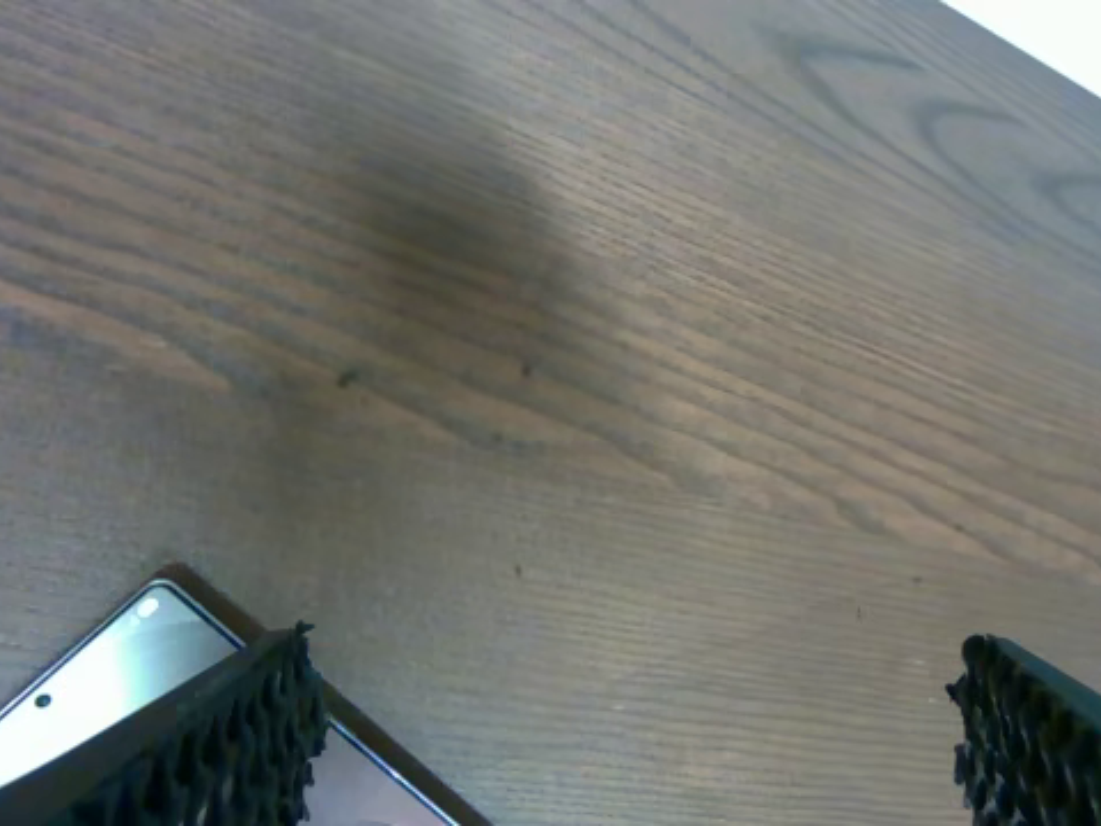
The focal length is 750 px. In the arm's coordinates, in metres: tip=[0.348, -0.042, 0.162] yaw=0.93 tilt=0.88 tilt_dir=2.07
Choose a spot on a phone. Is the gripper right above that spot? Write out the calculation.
Phone: at (161, 641)
Where the gripper would land: (415, 664)
Error right in the picture ≈ -0.071 m
Error up in the picture ≈ 0.005 m
Picture right, in the arm's axes = (cos(yaw), sin(yaw)) = (cos(0.93), sin(0.93)) = (0.598, 0.802)
Picture up, in the arm's axes = (-sin(yaw), cos(yaw)) = (-0.802, 0.598)
Move = error right × picture right + error up × picture up = -0.071 × (0.598, 0.802) + 0.005 × (-0.802, 0.598) = (-0.046, -0.054) m
Target = tip + move = (0.348, -0.042) + (-0.046, -0.054) = (0.302, -0.096) m
Length of the move = √((-0.046)² + (-0.054)²) = 0.071 m
Lined up (within 0.02 m)? 0.071 ≥ 0.02, so no
